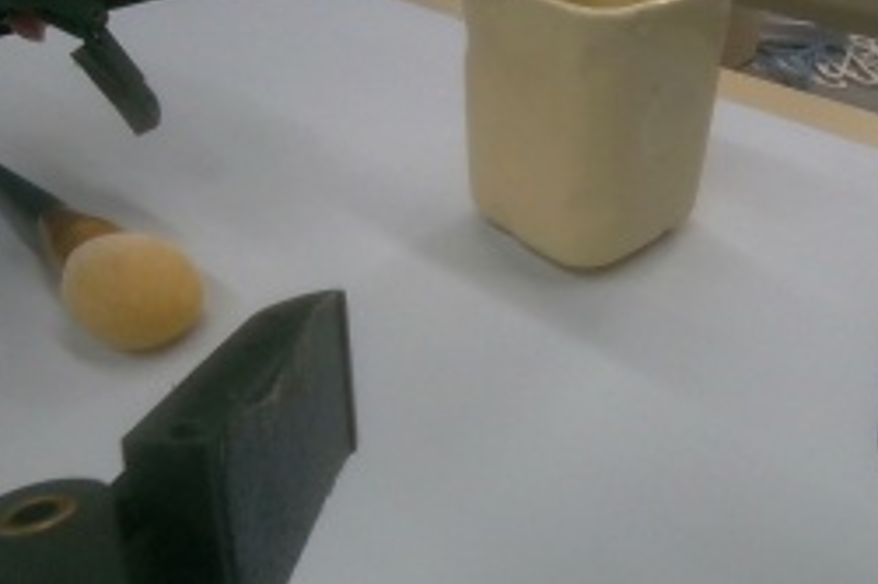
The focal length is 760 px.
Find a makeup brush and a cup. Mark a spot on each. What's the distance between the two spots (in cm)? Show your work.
Makeup brush: at (131, 274), depth ≈ 26.2 cm
Cup: at (596, 12), depth ≈ 24.6 cm
Gap in the image plane ≈ 18.1 cm
Depth gap = 26.2 - 24.6 = 1.6 cm
Straight-line distance = √(gap in the image plane² + depth gap²) = √(18.1² + 1.6²) = 18.2 cm
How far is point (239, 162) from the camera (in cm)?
38.0
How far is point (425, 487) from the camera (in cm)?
22.8
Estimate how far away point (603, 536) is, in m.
0.22
